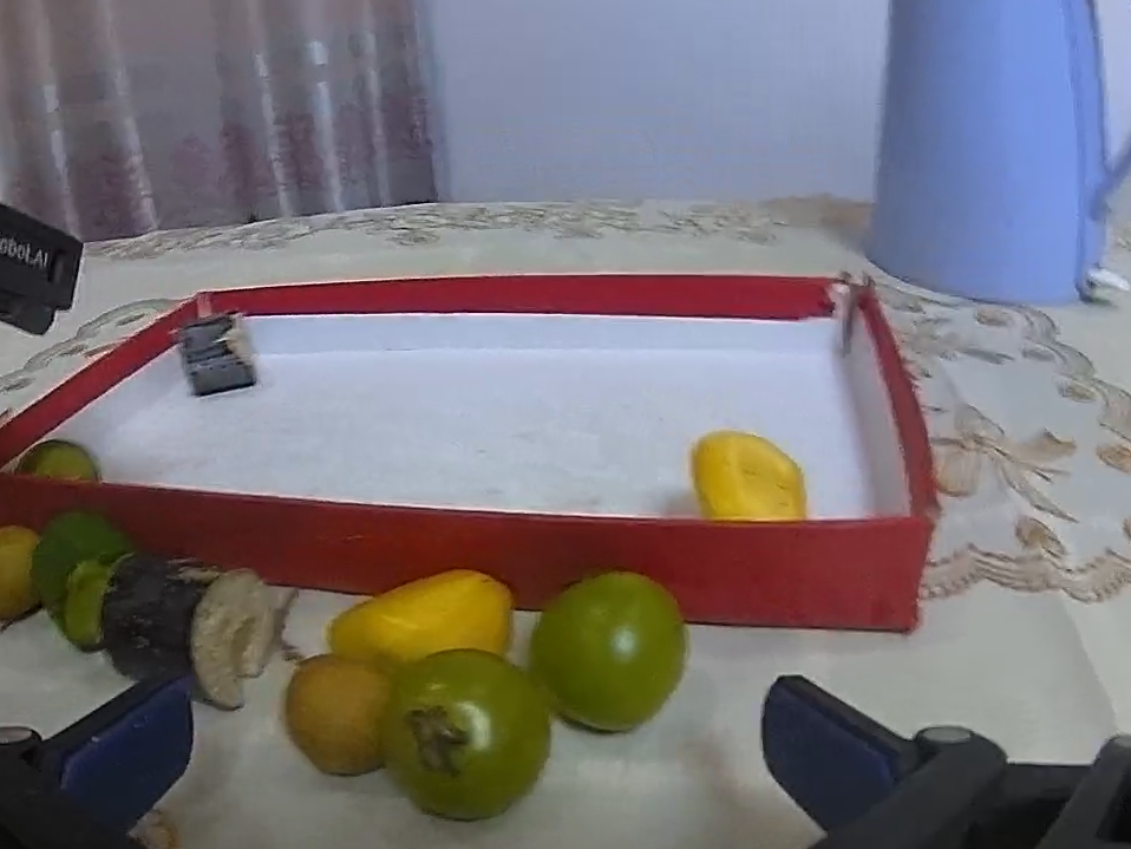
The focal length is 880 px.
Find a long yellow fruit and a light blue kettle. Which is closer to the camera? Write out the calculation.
Long yellow fruit: at (424, 624), depth ≈ 19.9 cm
Light blue kettle: at (997, 110), depth ≈ 38.7 cm
Comparison: 19.9 < 38.7
Closer to the camera: long yellow fruit
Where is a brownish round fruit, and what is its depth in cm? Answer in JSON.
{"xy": [335, 712], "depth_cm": 17.9}
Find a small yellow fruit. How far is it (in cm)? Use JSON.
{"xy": [2, 570], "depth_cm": 24.0}
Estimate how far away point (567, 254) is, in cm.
54.4
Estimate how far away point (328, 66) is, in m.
1.27
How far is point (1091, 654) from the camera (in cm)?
18.5
